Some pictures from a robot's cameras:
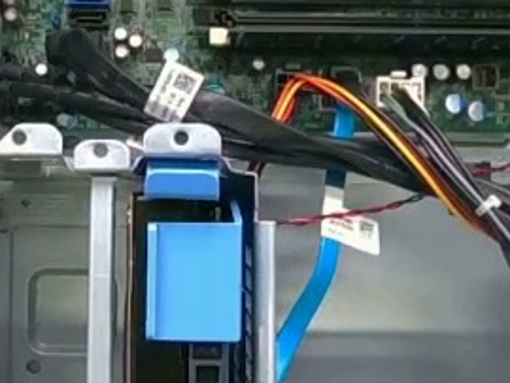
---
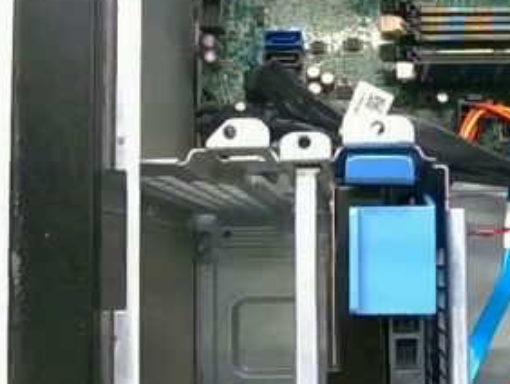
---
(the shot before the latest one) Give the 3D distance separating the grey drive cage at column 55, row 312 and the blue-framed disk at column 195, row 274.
170 mm
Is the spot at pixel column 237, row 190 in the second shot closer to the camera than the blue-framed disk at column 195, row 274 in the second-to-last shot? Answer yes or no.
No
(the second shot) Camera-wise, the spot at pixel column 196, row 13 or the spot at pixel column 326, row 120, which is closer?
The spot at pixel column 326, row 120
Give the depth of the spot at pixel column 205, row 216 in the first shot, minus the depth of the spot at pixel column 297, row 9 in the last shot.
-156 mm
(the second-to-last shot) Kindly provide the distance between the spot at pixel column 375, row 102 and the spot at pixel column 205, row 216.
142 mm
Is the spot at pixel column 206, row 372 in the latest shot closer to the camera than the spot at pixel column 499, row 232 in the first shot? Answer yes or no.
No
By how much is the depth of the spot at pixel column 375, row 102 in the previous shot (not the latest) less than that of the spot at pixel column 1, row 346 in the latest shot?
57 mm
